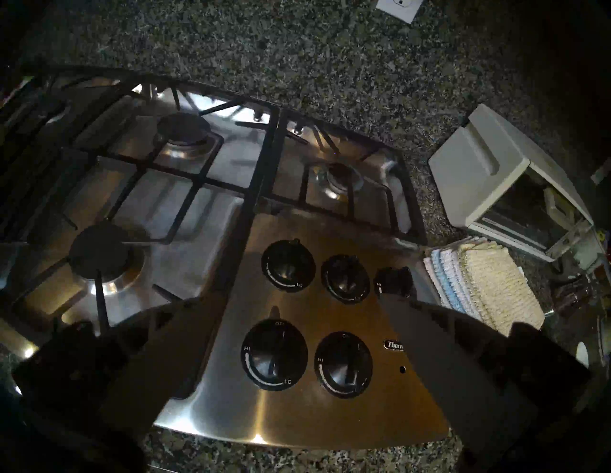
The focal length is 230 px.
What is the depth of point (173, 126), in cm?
34.8
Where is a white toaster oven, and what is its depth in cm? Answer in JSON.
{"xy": [506, 184], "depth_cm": 33.6}
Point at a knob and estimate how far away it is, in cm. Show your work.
Location: (274, 357)
Edge pixels: (250, 329), (298, 380)
Apparent size = sqrt((298 - 250)^2 + (380 - 329)^2) = 70 px
Actual size ≈ 6.9 cm
Depth = focal length * actual size / apparent size = 230 * 6.9 / 70 = 22.7 cm
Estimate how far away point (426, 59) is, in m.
0.381
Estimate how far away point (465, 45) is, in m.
0.340
